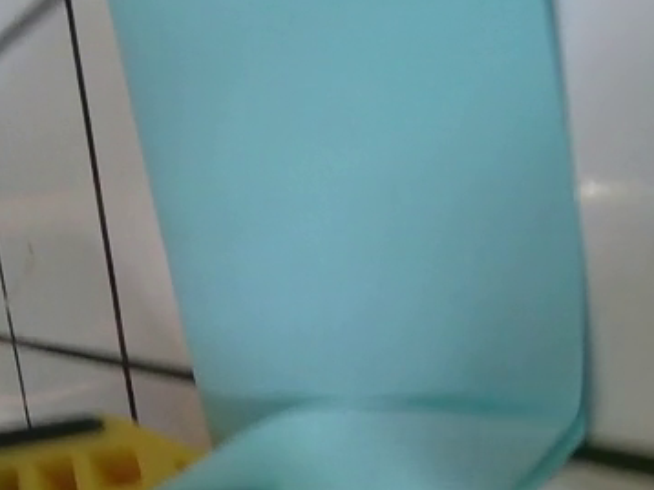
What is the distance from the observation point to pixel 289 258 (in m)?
0.135

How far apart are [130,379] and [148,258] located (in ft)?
0.130

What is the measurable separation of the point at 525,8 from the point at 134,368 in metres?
0.139

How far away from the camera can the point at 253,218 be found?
0.464ft

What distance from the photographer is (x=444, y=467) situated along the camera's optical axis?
110 mm

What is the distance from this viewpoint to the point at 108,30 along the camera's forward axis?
0.577ft

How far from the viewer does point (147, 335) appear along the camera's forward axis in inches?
7.20

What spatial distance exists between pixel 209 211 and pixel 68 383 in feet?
0.371

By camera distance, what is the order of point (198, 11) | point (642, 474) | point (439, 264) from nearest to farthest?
point (642, 474) < point (439, 264) < point (198, 11)

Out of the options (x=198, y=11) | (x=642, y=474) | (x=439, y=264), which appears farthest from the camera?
(x=198, y=11)

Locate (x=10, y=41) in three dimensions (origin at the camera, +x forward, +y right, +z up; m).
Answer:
(0.226, -0.098, 0.063)

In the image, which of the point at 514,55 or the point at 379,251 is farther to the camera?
the point at 379,251

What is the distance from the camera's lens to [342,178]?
0.398 feet

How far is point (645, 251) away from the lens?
0.279 feet

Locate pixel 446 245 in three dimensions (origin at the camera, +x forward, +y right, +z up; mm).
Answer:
(106, 17, 0)

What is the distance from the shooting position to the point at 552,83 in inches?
3.61

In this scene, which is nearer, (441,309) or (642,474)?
(642,474)

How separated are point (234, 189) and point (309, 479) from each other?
59mm

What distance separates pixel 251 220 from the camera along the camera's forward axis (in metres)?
0.142

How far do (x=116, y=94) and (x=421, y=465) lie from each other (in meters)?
0.117

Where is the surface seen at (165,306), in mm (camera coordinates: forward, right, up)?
(174, -39, -15)

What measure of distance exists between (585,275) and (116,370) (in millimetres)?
147

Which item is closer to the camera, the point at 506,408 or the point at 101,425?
the point at 506,408
